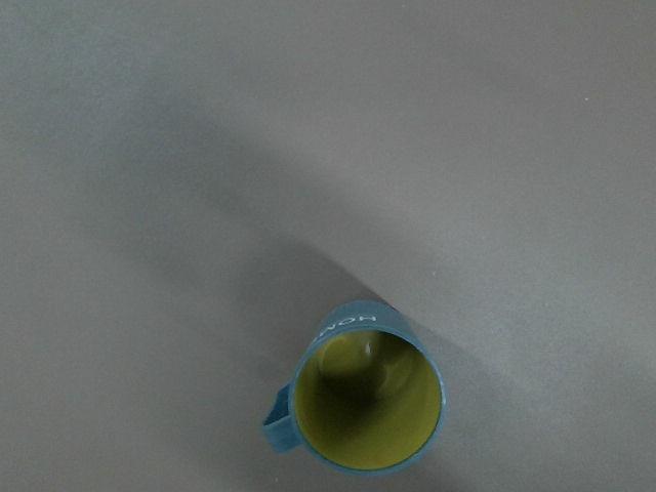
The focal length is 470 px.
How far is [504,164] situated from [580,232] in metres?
0.072

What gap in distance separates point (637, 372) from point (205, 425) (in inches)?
12.49

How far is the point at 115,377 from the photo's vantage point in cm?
36.3

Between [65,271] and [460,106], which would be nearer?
[460,106]

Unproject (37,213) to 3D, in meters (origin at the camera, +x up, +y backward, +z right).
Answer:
(0.023, -0.360, -0.222)

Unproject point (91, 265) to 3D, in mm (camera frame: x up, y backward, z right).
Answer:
(-16, -359, -180)

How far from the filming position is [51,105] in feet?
1.164

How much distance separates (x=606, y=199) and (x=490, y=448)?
0.197m

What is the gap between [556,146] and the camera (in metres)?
0.333

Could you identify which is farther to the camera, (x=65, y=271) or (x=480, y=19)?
(x=65, y=271)

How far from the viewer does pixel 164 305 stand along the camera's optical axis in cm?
35.7

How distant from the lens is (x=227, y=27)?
1.128ft

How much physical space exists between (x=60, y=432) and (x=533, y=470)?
1.177 ft

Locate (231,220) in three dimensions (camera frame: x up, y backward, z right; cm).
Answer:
(1.7, -35.1, -7.3)

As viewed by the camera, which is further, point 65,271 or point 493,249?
point 65,271

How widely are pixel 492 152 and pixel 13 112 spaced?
14.04 inches

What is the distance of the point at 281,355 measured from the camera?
353 mm

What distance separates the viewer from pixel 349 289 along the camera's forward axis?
1.140ft

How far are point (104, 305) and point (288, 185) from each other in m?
0.168

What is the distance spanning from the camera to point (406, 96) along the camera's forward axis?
338mm

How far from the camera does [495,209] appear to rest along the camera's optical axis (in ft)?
1.108
